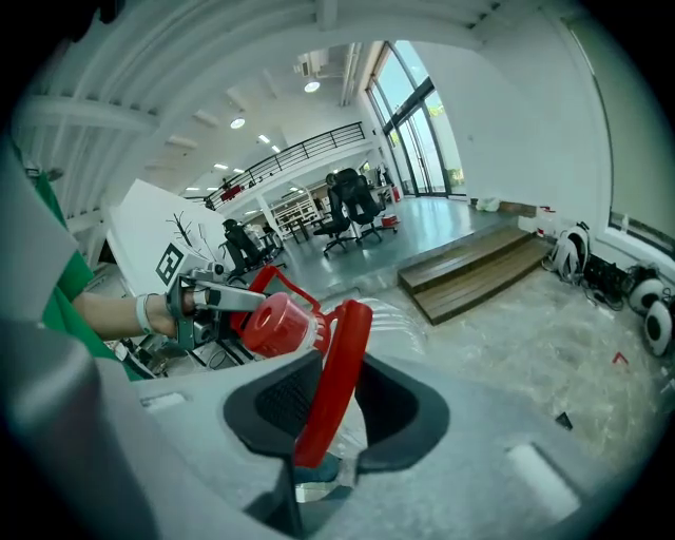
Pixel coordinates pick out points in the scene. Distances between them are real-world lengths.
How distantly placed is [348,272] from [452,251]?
1207 mm

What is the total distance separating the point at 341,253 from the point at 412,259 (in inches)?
45.06

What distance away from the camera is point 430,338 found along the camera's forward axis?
42.28 inches

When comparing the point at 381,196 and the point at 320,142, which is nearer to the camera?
the point at 381,196

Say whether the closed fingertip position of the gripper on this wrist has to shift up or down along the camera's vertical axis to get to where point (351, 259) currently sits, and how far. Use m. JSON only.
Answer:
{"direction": "up", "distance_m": 0.208}

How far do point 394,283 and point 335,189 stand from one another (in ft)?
4.77

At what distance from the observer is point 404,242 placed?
6.534 ft

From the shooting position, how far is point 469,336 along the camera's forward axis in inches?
36.58

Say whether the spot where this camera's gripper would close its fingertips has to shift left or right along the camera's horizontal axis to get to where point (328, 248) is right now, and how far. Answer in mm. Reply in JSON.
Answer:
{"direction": "left", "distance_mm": 188}

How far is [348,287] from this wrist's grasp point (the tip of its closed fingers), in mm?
1588

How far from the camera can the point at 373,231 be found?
2.45 m

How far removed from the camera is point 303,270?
7.964 ft

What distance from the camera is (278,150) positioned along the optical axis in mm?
5448

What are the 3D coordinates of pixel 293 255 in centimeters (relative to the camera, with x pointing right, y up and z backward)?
(-105.5, 36.0, -352.6)

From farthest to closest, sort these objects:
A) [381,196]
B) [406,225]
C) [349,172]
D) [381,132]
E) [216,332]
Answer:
1. [381,132]
2. [406,225]
3. [381,196]
4. [349,172]
5. [216,332]

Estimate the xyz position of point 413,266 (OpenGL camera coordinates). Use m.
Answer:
(0.788, 0.057, -1.618)

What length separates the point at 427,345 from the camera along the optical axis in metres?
1.04

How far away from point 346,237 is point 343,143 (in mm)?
5365

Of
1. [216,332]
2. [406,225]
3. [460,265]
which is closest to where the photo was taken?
[216,332]

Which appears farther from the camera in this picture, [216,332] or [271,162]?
[271,162]

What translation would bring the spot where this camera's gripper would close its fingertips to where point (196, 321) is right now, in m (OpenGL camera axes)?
(-0.213, -0.023, -0.083)

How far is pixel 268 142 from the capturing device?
16.783ft

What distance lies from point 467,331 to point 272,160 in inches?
298.88

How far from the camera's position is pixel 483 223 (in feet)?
5.40

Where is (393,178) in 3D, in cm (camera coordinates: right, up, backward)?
(196.2, 340.5, -520.3)

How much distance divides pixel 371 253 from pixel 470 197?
236.3 centimetres

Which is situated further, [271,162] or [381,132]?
[271,162]
